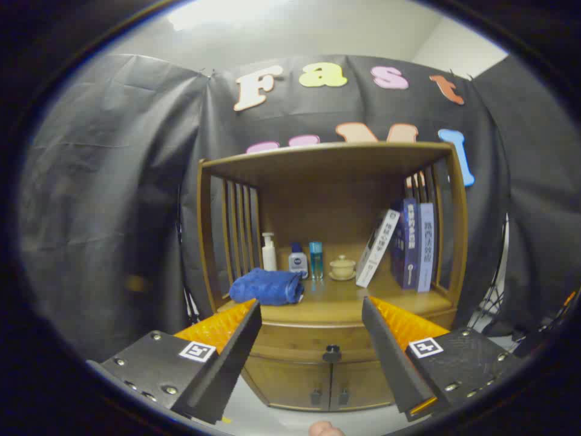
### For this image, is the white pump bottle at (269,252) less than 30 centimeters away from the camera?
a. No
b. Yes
a. No

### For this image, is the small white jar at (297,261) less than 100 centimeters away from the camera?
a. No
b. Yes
b. Yes

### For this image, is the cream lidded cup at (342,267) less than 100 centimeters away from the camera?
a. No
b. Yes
b. Yes

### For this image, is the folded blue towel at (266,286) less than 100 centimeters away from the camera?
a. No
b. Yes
b. Yes

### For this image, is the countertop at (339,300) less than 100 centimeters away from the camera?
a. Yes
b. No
a. Yes

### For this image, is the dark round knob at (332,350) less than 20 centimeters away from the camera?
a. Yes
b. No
b. No

